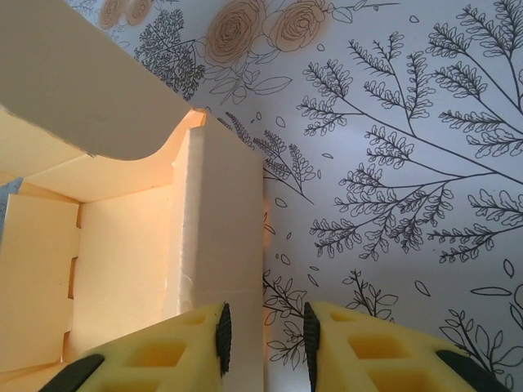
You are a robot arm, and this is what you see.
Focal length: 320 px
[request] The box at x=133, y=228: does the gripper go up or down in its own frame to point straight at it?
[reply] down
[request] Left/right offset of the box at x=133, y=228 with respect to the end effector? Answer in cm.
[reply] left: 7.4
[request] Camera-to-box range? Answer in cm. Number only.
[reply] 18.0
